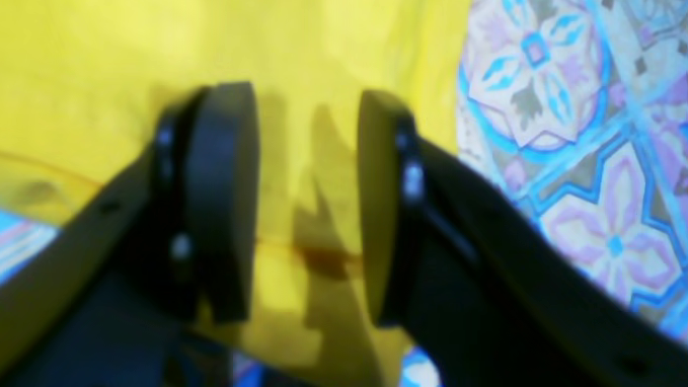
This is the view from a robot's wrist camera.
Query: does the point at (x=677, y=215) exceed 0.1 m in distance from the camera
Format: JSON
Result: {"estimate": true}
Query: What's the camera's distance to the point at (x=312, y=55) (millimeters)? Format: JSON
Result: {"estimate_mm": 181}
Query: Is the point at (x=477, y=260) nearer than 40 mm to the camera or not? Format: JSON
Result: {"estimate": false}
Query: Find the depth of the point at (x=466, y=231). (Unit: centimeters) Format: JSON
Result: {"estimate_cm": 8.2}
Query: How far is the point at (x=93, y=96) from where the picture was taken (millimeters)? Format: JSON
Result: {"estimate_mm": 147}
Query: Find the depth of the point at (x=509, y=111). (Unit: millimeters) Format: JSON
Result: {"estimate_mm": 225}
